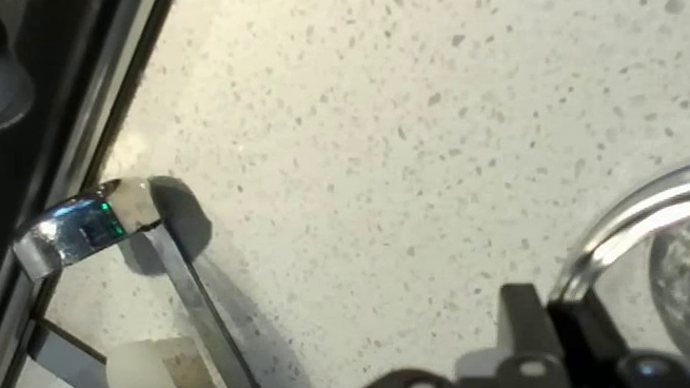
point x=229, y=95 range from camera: 29.0 cm.
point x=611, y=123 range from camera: 21.6 cm.
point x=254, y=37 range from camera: 27.6 cm.
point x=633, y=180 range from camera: 21.7 cm.
